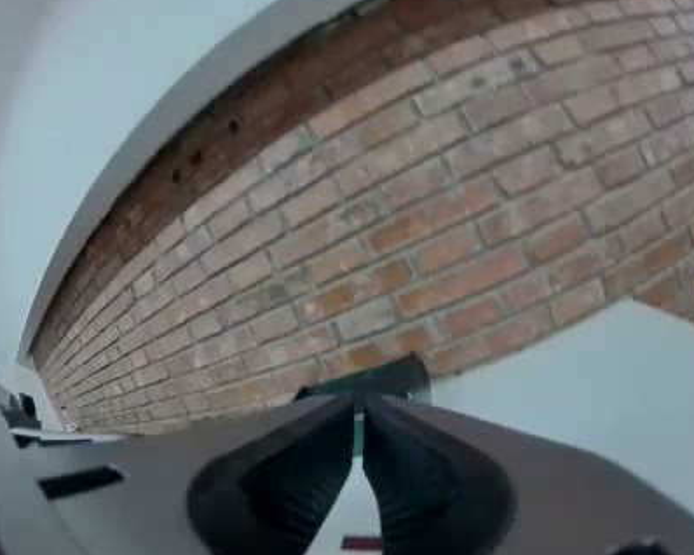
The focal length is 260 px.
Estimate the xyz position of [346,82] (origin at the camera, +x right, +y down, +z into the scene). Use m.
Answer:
(-0.004, -0.358, 0.418)

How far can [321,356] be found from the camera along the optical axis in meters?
0.52

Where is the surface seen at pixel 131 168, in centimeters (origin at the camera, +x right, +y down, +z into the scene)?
(-51.7, -25.5, 50.5)

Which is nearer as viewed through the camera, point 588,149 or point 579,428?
point 579,428

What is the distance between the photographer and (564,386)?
292 mm

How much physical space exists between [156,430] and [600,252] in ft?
4.40

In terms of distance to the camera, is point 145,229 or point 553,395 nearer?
point 553,395

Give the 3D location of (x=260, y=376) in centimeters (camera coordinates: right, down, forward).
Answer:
(-19.6, 22.3, 56.7)

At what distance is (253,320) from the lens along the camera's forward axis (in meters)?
0.55

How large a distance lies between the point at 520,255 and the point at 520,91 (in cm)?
28.8

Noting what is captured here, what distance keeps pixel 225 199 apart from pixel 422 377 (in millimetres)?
522

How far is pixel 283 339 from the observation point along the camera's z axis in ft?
1.75

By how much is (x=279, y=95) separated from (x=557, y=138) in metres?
0.52

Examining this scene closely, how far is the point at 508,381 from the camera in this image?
1.193 feet

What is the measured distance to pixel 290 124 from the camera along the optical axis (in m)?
0.46

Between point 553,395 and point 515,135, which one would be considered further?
point 515,135

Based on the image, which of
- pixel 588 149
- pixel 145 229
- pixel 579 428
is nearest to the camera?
pixel 579 428

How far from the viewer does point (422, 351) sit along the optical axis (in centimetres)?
45.8

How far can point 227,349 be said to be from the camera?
0.58m

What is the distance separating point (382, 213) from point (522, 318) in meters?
0.30

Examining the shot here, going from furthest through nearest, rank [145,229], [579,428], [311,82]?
[145,229] > [311,82] > [579,428]

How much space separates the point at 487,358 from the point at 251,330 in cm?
47.5

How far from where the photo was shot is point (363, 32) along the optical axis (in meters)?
0.39
